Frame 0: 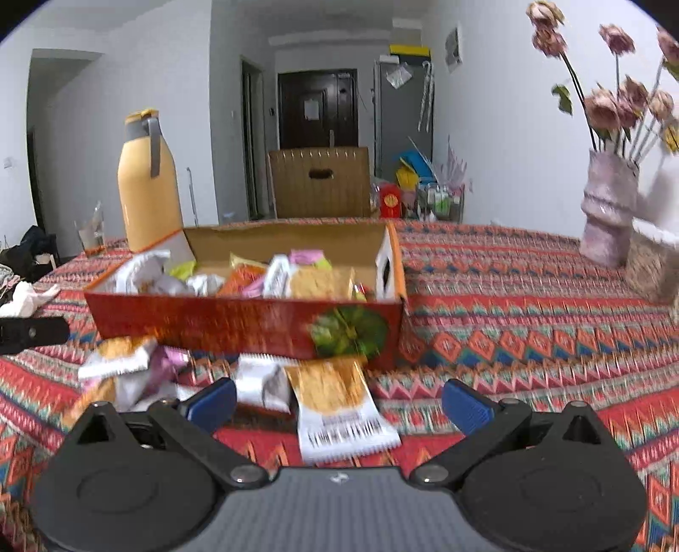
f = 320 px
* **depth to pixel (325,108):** 3.98 m.
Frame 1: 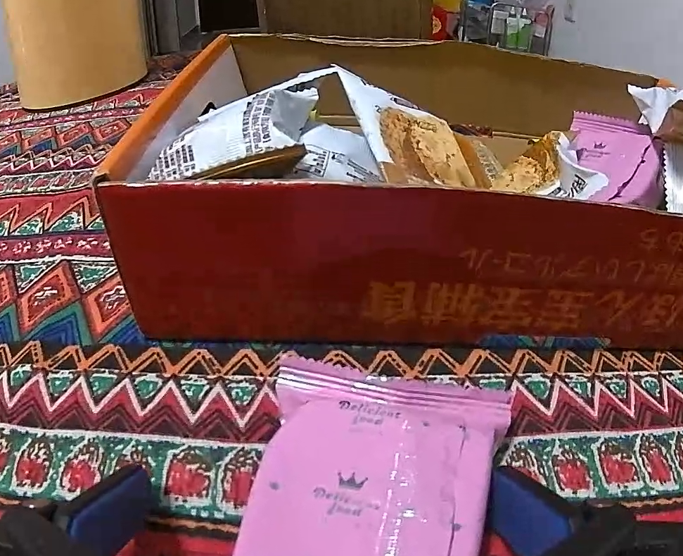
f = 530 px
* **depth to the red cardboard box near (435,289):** 0.17 m.
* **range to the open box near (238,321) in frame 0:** 0.24 m.
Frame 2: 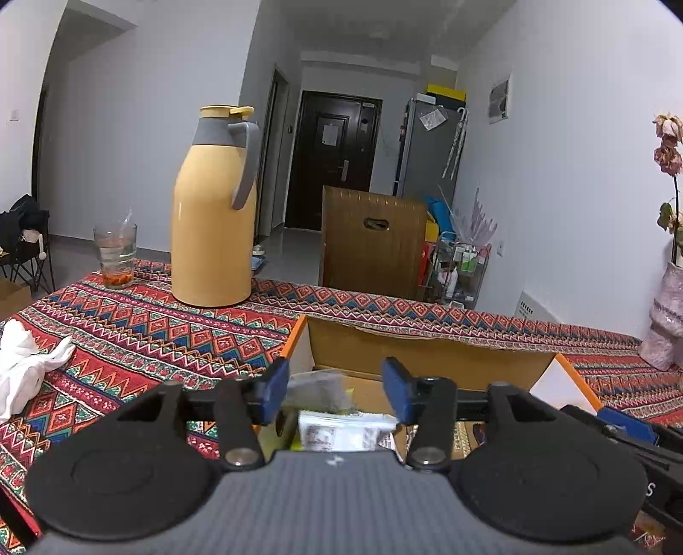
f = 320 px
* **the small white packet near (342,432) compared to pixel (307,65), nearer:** The small white packet near (342,432).
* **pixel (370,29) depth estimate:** 2.71 m.
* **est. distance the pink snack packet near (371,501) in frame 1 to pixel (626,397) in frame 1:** 0.11 m.
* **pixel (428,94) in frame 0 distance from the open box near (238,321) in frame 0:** 3.05 m.
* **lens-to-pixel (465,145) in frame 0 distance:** 1.73 m.
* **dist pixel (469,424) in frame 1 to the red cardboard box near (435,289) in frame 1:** 0.05 m.
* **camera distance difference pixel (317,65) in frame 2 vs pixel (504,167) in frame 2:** 2.08 m.
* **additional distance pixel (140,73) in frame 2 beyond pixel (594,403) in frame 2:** 1.82 m.
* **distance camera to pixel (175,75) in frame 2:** 2.08 m.
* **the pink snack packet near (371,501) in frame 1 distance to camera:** 0.12 m.
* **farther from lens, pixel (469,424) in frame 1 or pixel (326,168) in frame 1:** Pixel (326,168) in frame 1.
